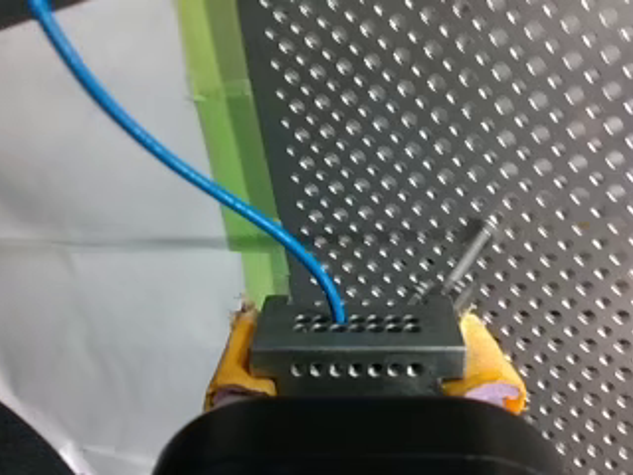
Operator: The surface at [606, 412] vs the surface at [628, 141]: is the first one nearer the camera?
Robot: no
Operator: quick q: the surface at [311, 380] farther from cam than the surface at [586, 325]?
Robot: no
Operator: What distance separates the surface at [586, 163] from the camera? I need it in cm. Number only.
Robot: 35.1
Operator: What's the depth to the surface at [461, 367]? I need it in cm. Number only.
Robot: 10.9
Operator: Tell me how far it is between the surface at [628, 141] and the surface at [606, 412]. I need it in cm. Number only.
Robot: 18.1
